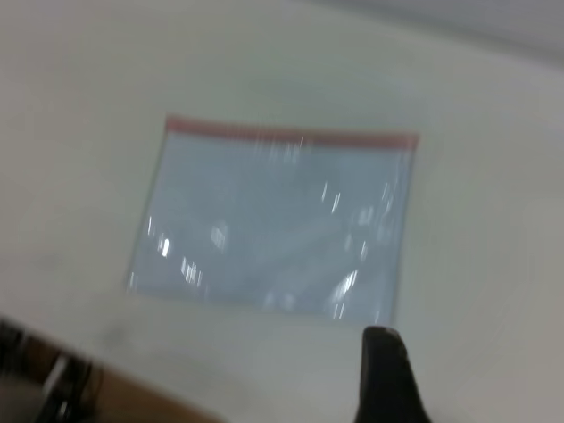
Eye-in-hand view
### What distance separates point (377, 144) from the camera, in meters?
0.672 meters.

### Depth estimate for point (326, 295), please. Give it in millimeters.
613 millimeters.

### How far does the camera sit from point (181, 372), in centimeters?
60.2 centimeters.

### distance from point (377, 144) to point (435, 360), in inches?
10.4 inches.

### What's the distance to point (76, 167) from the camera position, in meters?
0.709 meters.

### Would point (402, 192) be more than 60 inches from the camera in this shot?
No.

